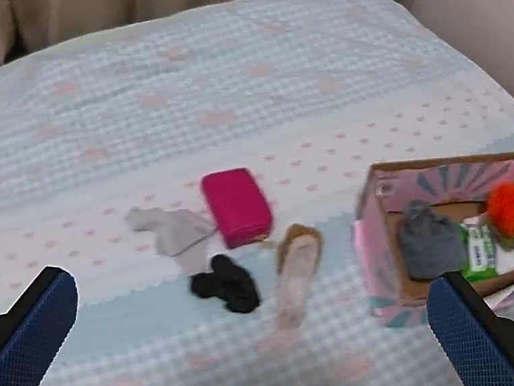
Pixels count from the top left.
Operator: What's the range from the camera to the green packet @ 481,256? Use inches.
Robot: 18.4 inches
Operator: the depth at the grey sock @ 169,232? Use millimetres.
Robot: 545 millimetres
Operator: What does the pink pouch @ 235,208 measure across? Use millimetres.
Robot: 74 millimetres
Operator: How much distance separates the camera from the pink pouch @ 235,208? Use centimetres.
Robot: 53.7 centimetres
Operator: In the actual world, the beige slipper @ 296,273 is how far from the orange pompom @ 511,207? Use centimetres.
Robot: 30.3 centimetres
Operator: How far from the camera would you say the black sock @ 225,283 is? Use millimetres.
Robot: 488 millimetres
